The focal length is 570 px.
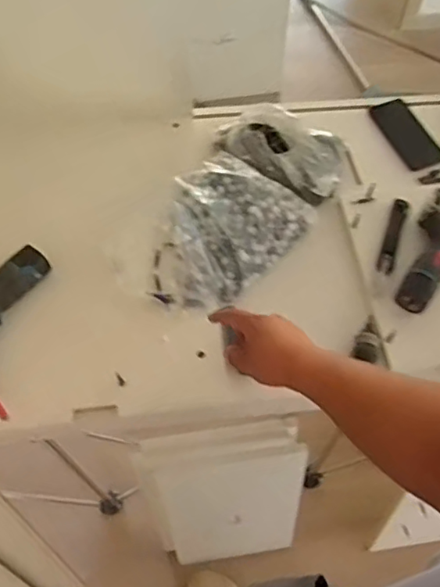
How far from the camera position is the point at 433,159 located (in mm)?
1081

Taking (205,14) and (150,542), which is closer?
(150,542)

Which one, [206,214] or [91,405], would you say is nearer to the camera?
[91,405]

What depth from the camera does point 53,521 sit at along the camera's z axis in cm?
138.6

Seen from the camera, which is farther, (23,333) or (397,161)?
(397,161)

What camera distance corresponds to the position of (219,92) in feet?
7.22

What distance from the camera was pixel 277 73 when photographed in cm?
221.7

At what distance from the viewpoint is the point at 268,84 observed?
223.4cm

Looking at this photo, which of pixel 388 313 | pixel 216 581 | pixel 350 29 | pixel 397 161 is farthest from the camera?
pixel 350 29

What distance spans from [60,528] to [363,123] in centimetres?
116.5

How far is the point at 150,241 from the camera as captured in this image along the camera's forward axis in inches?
35.45

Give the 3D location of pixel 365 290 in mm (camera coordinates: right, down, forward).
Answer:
(233, -4, 909)

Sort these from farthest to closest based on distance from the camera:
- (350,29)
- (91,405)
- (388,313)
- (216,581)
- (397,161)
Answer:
(350,29)
(216,581)
(397,161)
(388,313)
(91,405)

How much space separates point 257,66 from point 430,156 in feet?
4.13

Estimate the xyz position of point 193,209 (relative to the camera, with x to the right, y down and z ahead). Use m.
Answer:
(-0.041, -0.128, 0.899)

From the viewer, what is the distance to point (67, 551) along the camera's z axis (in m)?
1.39

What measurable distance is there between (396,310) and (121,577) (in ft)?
3.41

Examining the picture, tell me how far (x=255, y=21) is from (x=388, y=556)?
1.75 meters

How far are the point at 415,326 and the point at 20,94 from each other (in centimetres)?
70.4

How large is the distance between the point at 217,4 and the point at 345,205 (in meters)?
1.28

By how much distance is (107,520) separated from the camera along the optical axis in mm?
1440

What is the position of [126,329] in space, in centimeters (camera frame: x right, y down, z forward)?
(-13.8, 5.4, 84.2)

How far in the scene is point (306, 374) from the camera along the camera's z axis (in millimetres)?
620
